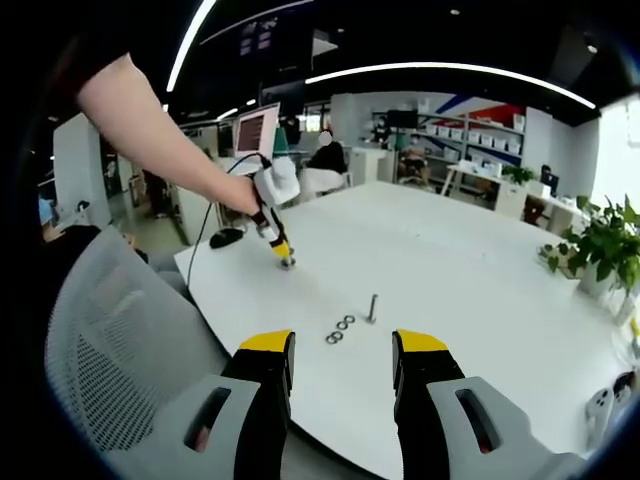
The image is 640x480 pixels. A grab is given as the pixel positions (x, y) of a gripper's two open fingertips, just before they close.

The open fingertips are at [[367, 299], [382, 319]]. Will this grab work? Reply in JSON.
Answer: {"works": true}

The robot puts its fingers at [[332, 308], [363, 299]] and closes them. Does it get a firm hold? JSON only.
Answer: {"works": false, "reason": "misses"}

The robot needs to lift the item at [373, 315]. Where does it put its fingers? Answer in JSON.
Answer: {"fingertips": [[366, 299], [381, 320]]}

